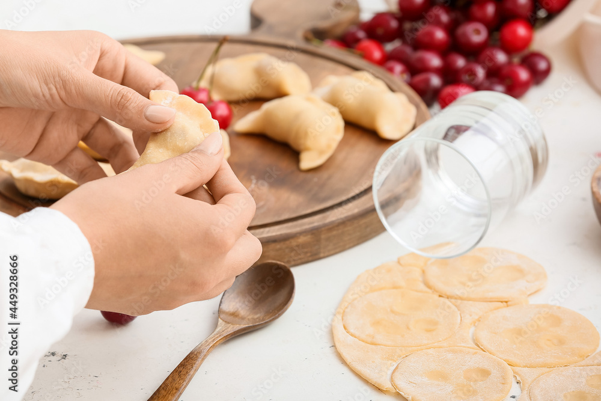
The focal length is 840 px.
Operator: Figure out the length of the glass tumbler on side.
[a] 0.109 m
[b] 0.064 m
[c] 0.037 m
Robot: [a] 0.109 m
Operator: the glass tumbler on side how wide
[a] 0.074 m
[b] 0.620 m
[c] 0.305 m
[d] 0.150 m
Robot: [a] 0.074 m
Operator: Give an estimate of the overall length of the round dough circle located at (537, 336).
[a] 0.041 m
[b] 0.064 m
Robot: [b] 0.064 m
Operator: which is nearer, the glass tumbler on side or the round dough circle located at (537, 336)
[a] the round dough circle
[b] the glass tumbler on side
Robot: [a] the round dough circle
